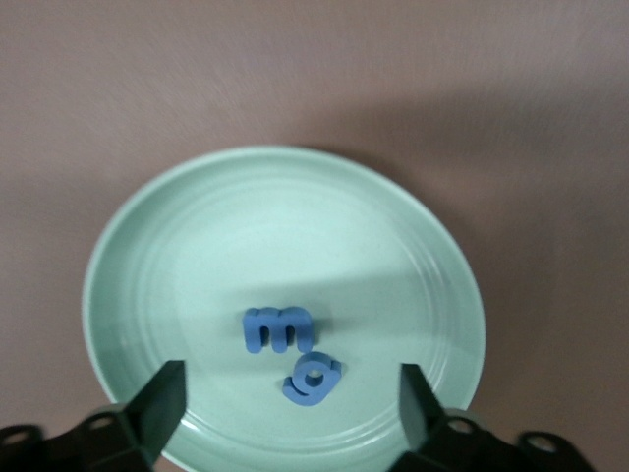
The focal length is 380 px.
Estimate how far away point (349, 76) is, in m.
0.173
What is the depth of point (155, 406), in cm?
12.4
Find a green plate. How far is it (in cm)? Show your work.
Position in the image: (197, 215)
Edge pixels: (82, 309), (483, 309)
Size in pixels = 483 - 82 = 401 px
True size ≈ 19.4 cm
Distance = focal length * true size / size in pixels = 380 * 19.4 / 401 = 18.4 cm
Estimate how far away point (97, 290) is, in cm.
19.1
